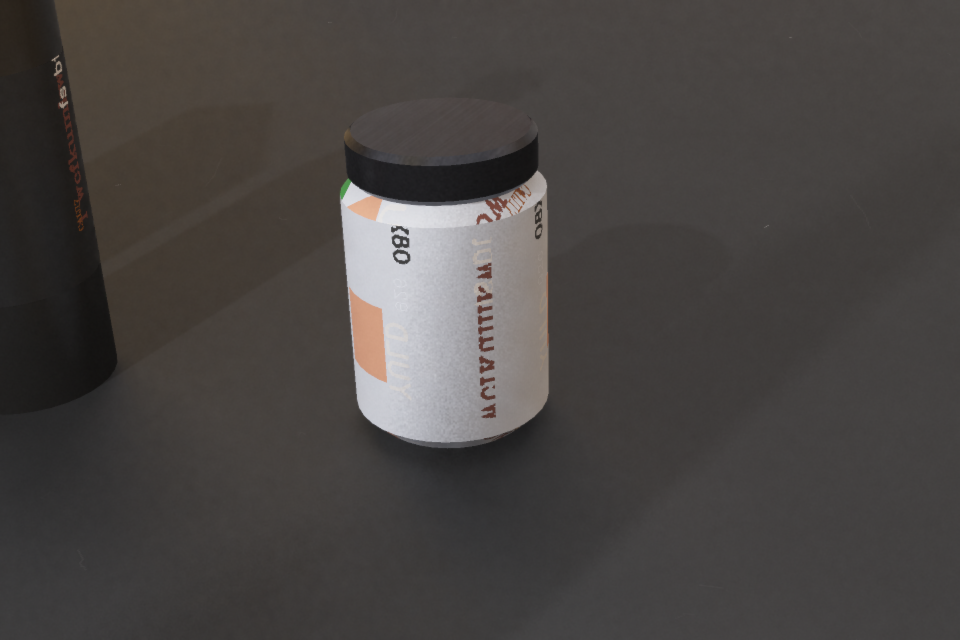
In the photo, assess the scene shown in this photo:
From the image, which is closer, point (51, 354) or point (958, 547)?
point (958, 547)

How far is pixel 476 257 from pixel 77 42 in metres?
0.583

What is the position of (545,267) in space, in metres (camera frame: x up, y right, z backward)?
(0.016, 0.020, -0.414)

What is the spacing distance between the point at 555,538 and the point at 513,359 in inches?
2.36

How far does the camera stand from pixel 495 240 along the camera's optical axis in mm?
388

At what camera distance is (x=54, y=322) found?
1.453ft

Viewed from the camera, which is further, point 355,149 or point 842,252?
point 842,252

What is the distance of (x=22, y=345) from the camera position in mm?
440

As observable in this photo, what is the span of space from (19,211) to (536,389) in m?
0.174

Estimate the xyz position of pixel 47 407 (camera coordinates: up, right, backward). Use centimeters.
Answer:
(-3.0, -14.7, -45.3)

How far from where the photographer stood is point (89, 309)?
0.454 m

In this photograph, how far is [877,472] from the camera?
0.404m

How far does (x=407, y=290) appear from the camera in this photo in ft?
1.290

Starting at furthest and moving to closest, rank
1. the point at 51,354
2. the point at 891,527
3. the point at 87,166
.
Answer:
the point at 87,166
the point at 51,354
the point at 891,527

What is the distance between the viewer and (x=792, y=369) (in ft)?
1.514

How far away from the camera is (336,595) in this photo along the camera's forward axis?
0.359 m

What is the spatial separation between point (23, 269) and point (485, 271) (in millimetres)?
154
